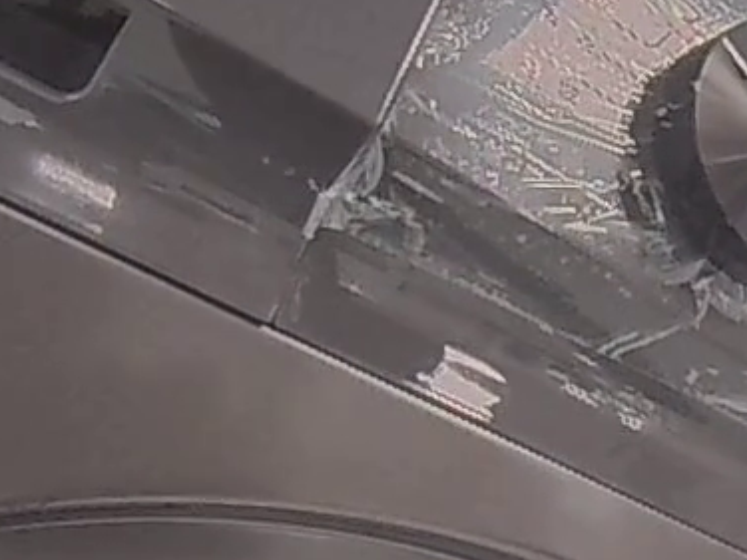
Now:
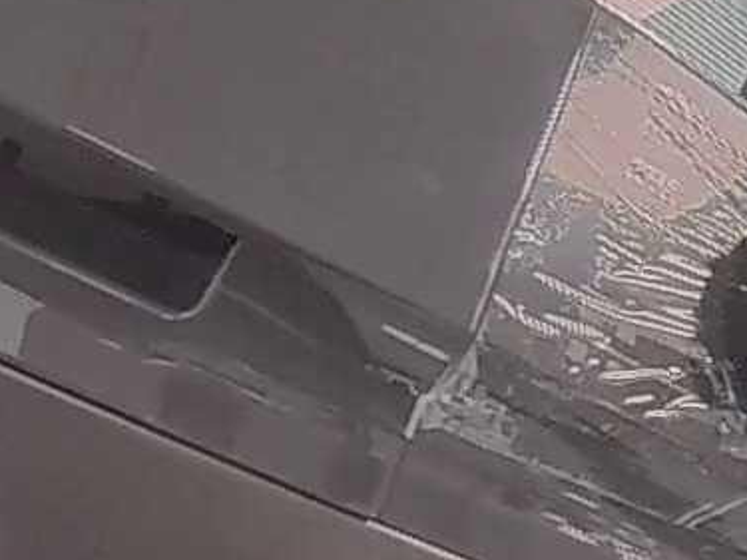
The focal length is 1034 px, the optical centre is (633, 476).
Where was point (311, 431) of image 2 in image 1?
[212, 228]
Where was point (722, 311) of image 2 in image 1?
[652, 128]
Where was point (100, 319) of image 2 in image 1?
out of view
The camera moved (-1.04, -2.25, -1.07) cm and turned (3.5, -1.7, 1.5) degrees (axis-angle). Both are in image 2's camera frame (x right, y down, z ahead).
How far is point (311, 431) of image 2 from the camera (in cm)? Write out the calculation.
Match in image 1: (212, 228)
Lens distortion: too large to triangulate
Depth by eye ≈ 18.6 cm
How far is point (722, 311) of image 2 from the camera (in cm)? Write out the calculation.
Match in image 1: (652, 128)
Lens distortion: too large to triangulate
Depth by eye ≈ 22.2 cm
